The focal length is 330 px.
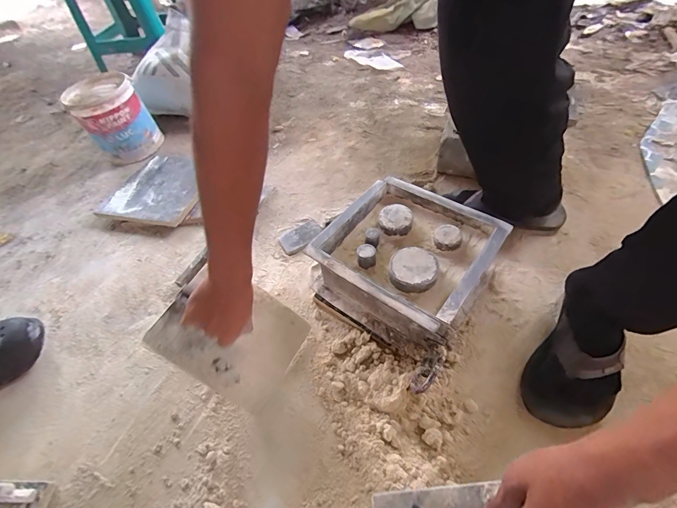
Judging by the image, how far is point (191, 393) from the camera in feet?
1.766

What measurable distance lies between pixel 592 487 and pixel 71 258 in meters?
0.924

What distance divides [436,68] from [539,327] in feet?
3.310

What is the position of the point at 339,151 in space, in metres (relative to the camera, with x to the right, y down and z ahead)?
(0.004, -0.280, 0.912)

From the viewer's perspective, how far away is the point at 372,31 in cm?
142.4

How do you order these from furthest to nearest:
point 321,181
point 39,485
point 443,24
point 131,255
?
point 321,181
point 131,255
point 39,485
point 443,24

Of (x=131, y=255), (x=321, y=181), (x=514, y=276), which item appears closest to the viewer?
(x=514, y=276)

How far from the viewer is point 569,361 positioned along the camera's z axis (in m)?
0.458

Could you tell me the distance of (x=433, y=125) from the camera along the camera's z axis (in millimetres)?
937

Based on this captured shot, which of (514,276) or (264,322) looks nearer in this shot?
(264,322)

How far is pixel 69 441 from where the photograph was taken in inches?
19.44

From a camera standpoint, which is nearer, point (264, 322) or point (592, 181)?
point (264, 322)

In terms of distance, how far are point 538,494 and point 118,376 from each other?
1.978 feet

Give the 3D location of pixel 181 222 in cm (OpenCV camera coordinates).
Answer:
(-35.7, -7.1, 75.9)

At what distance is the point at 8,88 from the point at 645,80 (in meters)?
2.273

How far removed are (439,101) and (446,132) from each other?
0.338 metres

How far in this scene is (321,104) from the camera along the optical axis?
1.092 meters

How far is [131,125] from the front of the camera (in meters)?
0.908

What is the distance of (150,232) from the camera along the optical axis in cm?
76.7

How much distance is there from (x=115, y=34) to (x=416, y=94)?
4.505 feet

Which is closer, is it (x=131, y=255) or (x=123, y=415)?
(x=123, y=415)

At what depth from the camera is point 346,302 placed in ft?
1.927

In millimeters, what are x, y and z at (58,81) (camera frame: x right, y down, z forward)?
(-1195, -734, 1426)
